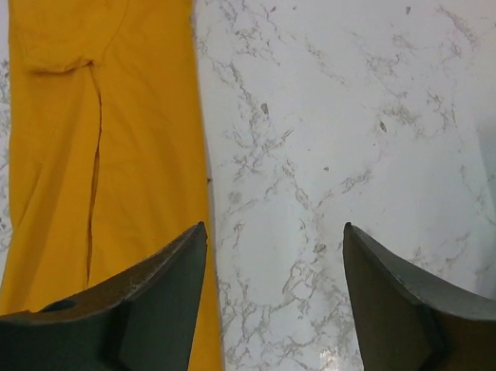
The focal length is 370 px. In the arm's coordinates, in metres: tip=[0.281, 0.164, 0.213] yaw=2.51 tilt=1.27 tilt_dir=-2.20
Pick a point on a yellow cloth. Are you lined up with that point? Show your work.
Yellow cloth: at (107, 158)
Going straight down, the gripper lands at: (279, 294)
Error right in the image ≈ -0.172 m
Error up in the image ≈ 0.132 m
Image right, in the arm's axes = (cos(yaw), sin(yaw)) = (cos(2.51), sin(2.51)) = (-0.807, 0.590)
Image up, in the arm's axes = (-sin(yaw), cos(yaw)) = (-0.590, -0.807)
Move = error right × image right + error up × image up = -0.172 × (-0.807, 0.590) + 0.132 × (-0.590, -0.807) = (0.061, -0.208) m
Goal = tip + move = (0.281, 0.164) + (0.061, -0.208) = (0.342, -0.044) m
Distance to move = √(0.061² + (-0.208)²) = 0.217 m
Lined up (within 0.02 m)? 0.217 ≥ 0.02, so no
